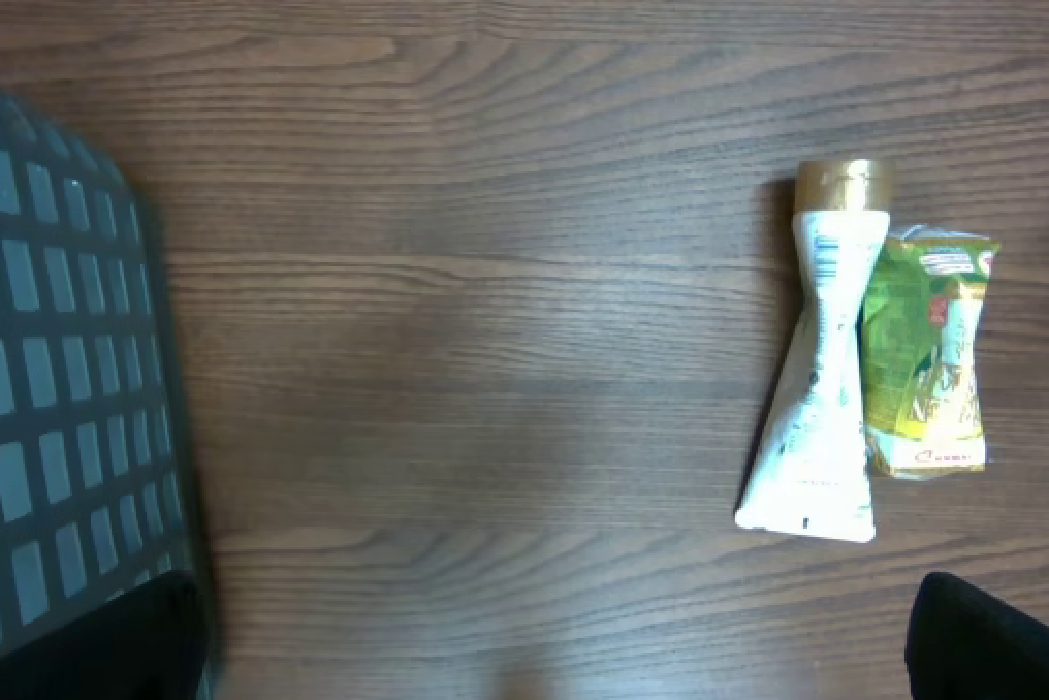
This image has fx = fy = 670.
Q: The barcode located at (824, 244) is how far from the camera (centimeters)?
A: 33.9 cm
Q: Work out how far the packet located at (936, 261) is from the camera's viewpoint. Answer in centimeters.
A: 33.5 cm
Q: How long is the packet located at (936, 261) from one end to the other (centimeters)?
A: 13.2 cm
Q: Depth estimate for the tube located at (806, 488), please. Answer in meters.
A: 0.376 m
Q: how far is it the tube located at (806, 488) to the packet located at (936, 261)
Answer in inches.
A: 5.4 in
